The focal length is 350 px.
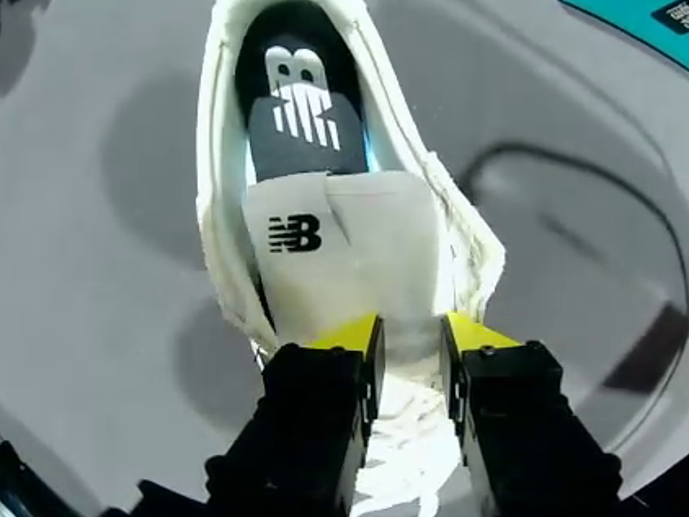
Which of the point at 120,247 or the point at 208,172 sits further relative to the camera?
the point at 120,247

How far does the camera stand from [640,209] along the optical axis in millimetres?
218

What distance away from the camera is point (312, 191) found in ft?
0.34

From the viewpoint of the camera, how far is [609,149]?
0.680ft

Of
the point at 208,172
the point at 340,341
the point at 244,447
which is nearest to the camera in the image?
the point at 244,447

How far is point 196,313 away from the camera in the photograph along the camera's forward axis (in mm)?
207

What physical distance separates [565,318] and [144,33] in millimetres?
375

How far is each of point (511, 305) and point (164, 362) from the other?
243 mm

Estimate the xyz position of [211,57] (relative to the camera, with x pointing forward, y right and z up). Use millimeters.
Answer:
(104, -52, 68)

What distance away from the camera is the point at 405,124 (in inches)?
4.40

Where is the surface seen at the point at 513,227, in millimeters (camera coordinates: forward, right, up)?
(211, 112, 18)

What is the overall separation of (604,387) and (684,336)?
5.82 inches

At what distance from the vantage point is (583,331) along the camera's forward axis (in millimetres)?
230

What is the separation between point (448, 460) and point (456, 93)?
0.748 feet

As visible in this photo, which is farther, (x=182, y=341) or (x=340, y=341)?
(x=182, y=341)

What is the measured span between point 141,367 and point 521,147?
0.31 meters

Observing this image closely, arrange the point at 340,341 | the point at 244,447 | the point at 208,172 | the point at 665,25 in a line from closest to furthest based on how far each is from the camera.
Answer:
1. the point at 244,447
2. the point at 340,341
3. the point at 208,172
4. the point at 665,25

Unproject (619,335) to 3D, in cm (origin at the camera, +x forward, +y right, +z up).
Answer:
(23.5, 23.8, -8.4)

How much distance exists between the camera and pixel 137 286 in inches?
7.95

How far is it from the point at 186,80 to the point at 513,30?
0.762ft

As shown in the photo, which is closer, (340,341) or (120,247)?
(340,341)

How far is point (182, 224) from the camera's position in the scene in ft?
0.65

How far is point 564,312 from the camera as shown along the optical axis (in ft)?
0.74
